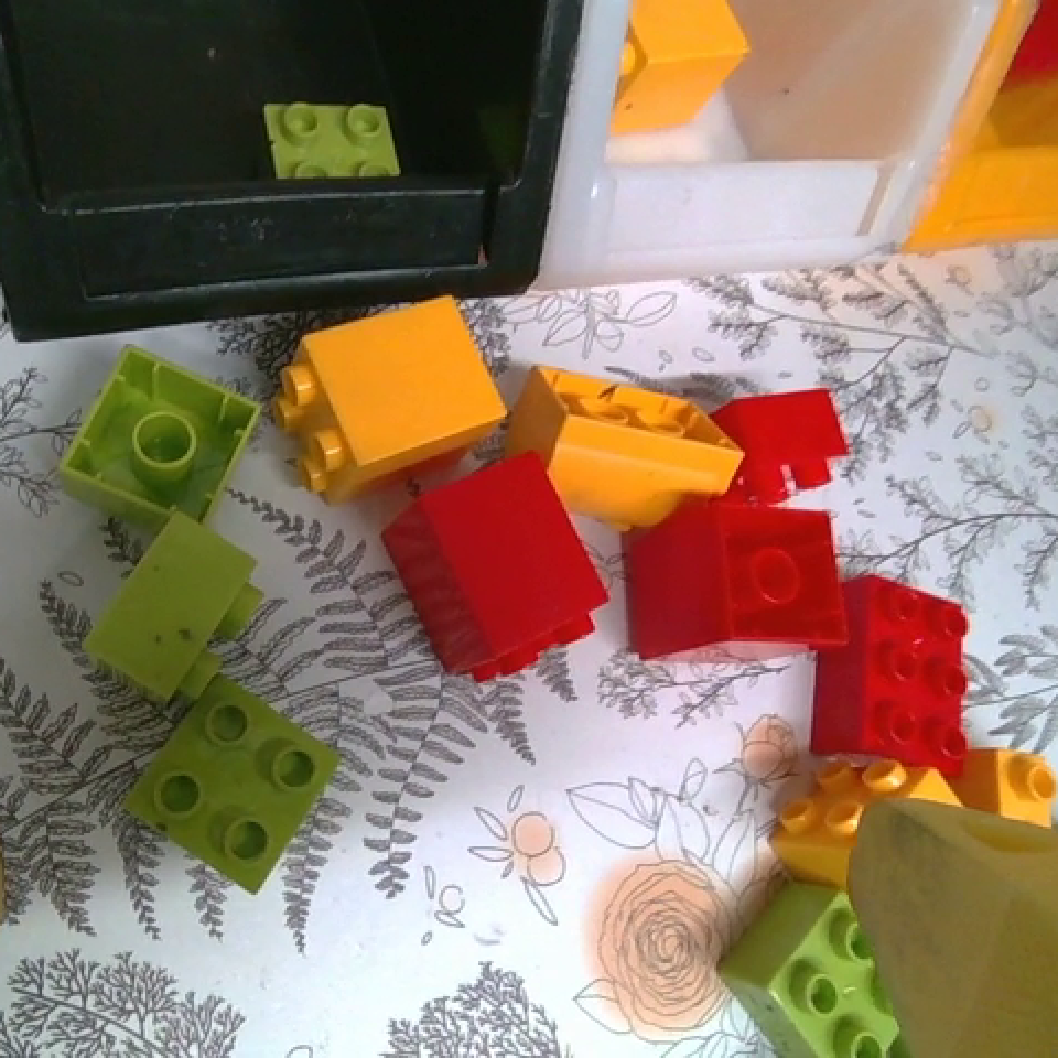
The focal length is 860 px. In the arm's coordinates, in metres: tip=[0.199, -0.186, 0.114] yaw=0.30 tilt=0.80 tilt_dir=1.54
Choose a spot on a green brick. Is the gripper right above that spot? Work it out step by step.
Green brick: pixel (234, 783)
Where the gripper would land: (289, 821)
Offset right in the picture: about -0.012 m
Offset up in the picture: about 0.007 m
Picture right, in the arm's axes = (cos(yaw), sin(yaw)) = (cos(0.30), sin(0.30)) = (0.955, 0.296)
Picture up, in the arm's axes = (-sin(yaw), cos(yaw)) = (-0.296, 0.955)
Move = offset right * picture right + offset up * picture up = -0.012 * (0.955, 0.296) + 0.007 * (-0.296, 0.955) = (-0.014, 0.003) m
Goal = tip + move = (0.199, -0.186) + (-0.014, 0.003) = (0.185, -0.183) m
Length of the move = sqrt((-0.014)^2 + 0.003^2) = 0.014 m
Lined up (within 0.02 m)? 0.014 < 0.02, so yes
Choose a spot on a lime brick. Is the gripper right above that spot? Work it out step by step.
Lime brick: pixel (318, 142)
Where the gripper would land: (289, 821)
Offset right in the picture: about 0.001 m
Offset up in the picture: about 0.159 m
Picture right, in the arm's axes = (cos(yaw), sin(yaw)) = (cos(0.30), sin(0.30)) = (0.955, 0.296)
Picture up, in the arm's axes = (-sin(yaw), cos(yaw)) = (-0.296, 0.955)
Move = offset right * picture right + offset up * picture up = 0.001 * (0.955, 0.296) + 0.159 * (-0.296, 0.955) = (-0.046, 0.152) m
Goal = tip + move = (0.199, -0.186) + (-0.046, 0.152) = (0.153, -0.034) m
Length of the move = sqrt((-0.046)^2 + 0.152^2) = 0.159 m
Lined up (within 0.02 m)? 0.159 >= 0.02, so no
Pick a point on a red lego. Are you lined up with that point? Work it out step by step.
Red lego: pixel (490, 556)
Where the gripper would land: (289, 821)
Offset right in the picture: about 0.040 m
Offset up in the picture: about 0.054 m
Picture right, in the arm's axes = (cos(yaw), sin(yaw)) = (cos(0.30), sin(0.30)) = (0.955, 0.296)
Picture up, in the arm's axes = (-sin(yaw), cos(yaw)) = (-0.296, 0.955)
Move = offset right * picture right + offset up * picture up = 0.040 * (0.955, 0.296) + 0.054 * (-0.296, 0.955) = (0.022, 0.063) m
Goal = tip + move = (0.199, -0.186) + (0.022, 0.063) = (0.221, -0.123) m
Length of the move = sqrt(0.022^2 + 0.063^2) = 0.067 m
Lined up (within 0.02 m)? 0.067 >= 0.02, so no
